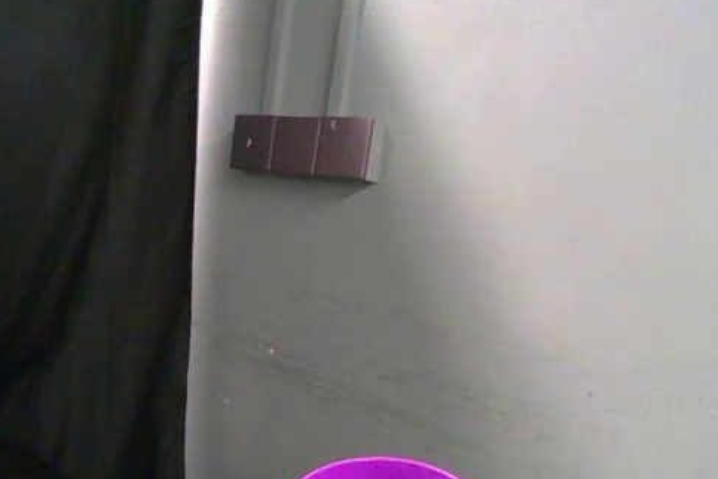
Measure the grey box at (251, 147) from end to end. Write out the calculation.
Physical size ≈ 8.8 cm
Endpoints: (249, 169), (256, 114)
Size in pixels = √((256 - 249)² + (169 - 114)²) = 55 px
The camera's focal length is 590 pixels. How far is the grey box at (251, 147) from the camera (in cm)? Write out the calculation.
Distance from the camera = focal length · physical size / size in pixels = 590 · 8.8 / 55 = 94.4 cm
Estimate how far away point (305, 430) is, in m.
0.940
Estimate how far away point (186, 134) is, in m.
0.965
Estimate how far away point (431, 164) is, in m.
0.813
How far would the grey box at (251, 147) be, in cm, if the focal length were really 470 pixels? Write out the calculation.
Distance from the camera = focal length · physical size / size in pixels = 470 · 8.8 / 55 = 75.2 cm
